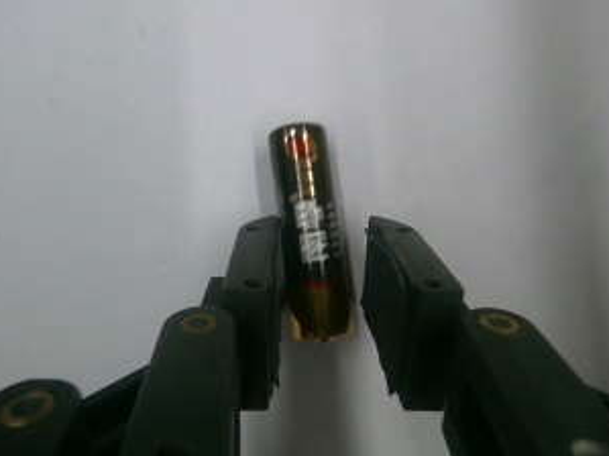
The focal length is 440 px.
Operator: The black battery or the white counter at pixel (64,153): which one is nearer the camera?
Robot: black battery
Operator: Determine the length of the black battery. In inches, please. Number only.
Robot: 1.9
Operator: How wide is the black battery, for grasping purposes, in inches? Number only.
Robot: 0.4
Operator: So how far is the black battery at pixel (312,233) from the white counter, in inches? Number only.
Robot: 2.8
